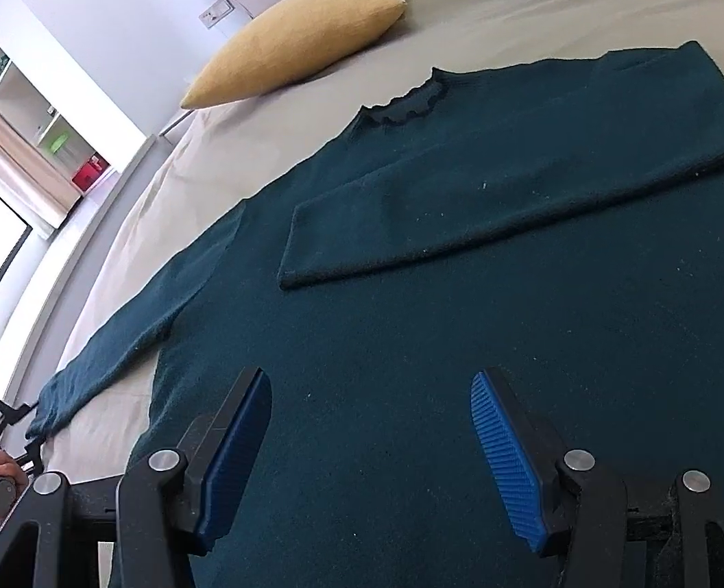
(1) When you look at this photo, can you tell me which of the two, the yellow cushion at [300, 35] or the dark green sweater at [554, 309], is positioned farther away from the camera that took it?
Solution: yellow cushion
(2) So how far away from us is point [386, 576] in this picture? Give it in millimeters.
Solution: 174
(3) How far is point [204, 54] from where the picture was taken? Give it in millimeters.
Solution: 2022
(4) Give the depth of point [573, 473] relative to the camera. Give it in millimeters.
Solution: 69
